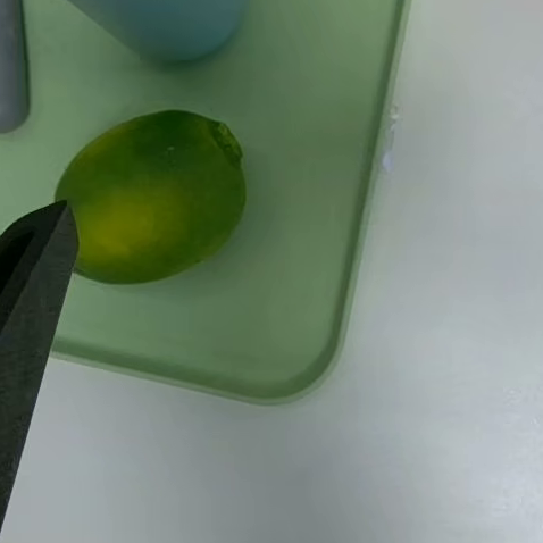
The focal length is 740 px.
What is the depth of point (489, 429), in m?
0.32
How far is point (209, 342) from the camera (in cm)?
33.8
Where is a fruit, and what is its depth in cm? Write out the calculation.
Location: (151, 186)
Opposite edges: (134, 119), (175, 274)
Span in the image = sqrt((175 - 134)^2 + (274 - 119)^2) = 160 px
Actual span: about 6.4 cm
Distance from the camera = focal length * actual span / span in the image = 740 * 6.4 / 160 = 29.6 cm
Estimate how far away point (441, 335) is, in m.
0.33
